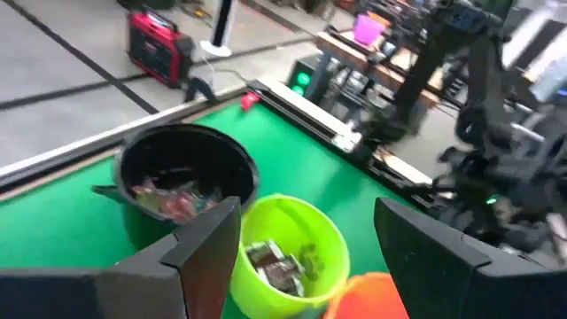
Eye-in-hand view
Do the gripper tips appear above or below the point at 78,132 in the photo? Below.
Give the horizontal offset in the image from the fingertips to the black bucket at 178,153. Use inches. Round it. Left 7 inches.
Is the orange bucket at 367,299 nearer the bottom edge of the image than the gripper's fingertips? Yes.
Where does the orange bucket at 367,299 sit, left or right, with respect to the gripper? Right.
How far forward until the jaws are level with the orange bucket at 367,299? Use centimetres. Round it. Around 18 centimetres.
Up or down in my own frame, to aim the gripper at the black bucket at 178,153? Down.
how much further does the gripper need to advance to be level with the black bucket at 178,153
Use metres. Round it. Around 0.32 metres.
